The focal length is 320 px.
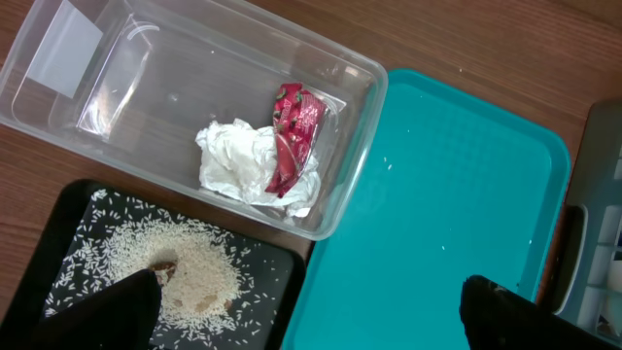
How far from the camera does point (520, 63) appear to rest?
453 mm

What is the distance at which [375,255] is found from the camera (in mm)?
400

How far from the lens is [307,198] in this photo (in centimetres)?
37.1

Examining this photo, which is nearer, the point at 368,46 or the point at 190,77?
the point at 190,77

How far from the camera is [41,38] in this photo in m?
0.28

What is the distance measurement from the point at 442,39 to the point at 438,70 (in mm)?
46

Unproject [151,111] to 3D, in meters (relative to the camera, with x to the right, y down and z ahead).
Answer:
(-0.192, -0.077, 0.374)

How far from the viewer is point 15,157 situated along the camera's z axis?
1.155 ft

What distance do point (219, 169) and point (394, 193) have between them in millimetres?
220

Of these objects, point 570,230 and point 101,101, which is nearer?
point 101,101

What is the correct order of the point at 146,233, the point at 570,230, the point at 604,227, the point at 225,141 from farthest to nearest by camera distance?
the point at 570,230, the point at 604,227, the point at 146,233, the point at 225,141

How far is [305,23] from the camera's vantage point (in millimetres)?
413

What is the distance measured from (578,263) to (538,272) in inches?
1.80

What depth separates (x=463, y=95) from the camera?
1.376 feet

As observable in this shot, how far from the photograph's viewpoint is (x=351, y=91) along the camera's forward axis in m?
0.39

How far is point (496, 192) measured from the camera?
0.43m

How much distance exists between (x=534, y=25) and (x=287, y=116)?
400mm

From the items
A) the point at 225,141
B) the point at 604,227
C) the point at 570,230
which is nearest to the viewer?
the point at 225,141

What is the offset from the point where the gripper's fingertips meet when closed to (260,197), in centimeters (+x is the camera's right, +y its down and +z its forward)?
(-5.5, -1.0, 24.9)

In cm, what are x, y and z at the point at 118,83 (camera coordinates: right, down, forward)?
(-22.7, -10.9, 36.6)

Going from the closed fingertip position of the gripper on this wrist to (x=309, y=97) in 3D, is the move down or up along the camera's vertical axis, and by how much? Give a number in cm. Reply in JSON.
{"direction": "up", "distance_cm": 12.2}

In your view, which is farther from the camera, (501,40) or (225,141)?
(501,40)

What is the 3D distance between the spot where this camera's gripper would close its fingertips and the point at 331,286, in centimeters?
31.4

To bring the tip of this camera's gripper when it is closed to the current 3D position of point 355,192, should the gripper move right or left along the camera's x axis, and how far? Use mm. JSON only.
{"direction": "right", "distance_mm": 56}

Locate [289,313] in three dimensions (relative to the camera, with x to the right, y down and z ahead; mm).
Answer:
(-28, 165, 379)

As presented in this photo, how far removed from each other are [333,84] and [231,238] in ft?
0.74

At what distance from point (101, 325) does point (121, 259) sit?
33.9cm
